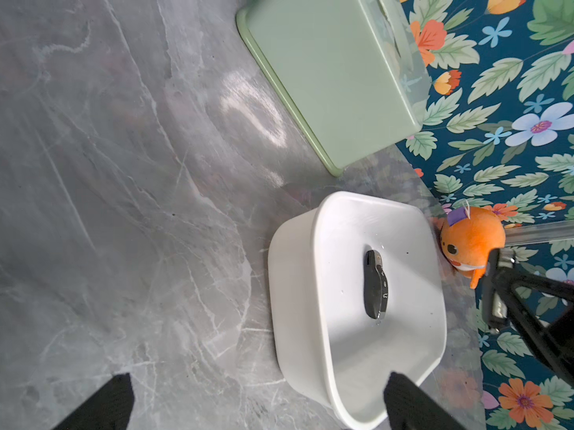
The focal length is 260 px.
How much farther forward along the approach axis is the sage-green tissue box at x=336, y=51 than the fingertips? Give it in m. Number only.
0.213
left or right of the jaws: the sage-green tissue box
right
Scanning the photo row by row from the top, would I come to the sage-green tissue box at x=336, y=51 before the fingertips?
yes
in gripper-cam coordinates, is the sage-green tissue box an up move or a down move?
up
